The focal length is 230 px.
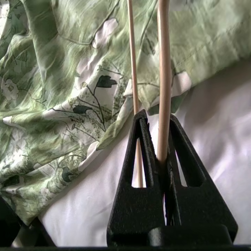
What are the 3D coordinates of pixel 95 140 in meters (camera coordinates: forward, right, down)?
(0.275, -0.036, 0.018)

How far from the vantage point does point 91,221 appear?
0.28m

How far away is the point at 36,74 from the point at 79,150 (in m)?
0.16

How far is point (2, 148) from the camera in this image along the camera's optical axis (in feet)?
1.43

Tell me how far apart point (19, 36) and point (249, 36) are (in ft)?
1.11

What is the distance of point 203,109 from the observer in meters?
0.18

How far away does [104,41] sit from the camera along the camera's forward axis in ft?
0.86

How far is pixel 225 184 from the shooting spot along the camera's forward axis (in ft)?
0.56

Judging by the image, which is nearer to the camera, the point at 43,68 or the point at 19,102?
the point at 43,68

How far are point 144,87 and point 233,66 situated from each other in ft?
0.27

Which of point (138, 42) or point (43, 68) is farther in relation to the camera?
point (43, 68)

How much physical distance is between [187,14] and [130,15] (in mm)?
67

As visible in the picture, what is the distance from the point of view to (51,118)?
30.3cm

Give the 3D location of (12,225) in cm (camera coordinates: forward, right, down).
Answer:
(42.5, -21.0, 18.6)

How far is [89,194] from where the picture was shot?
28.2cm

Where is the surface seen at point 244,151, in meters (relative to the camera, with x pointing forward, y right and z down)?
(0.162, 0.089, 0.019)

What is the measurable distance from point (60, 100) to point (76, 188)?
12.0 cm

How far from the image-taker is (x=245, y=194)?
16.2cm

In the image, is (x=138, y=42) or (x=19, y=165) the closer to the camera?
(x=138, y=42)

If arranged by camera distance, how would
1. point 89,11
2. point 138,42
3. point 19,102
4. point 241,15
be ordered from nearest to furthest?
point 241,15 → point 138,42 → point 89,11 → point 19,102

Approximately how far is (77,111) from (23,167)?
14.8 cm

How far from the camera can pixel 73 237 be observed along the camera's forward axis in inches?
12.04

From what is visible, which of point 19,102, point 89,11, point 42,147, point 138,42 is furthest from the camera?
point 19,102
